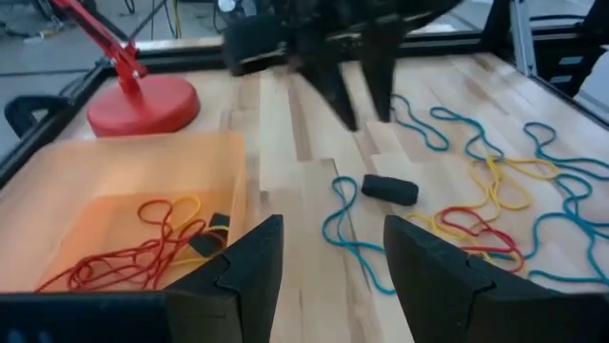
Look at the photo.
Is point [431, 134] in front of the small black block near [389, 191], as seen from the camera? no
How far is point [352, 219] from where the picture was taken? 29.7 cm
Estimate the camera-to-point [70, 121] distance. 43.0 cm
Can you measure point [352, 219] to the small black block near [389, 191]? 4.6 cm
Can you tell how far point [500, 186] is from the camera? 32.6 cm
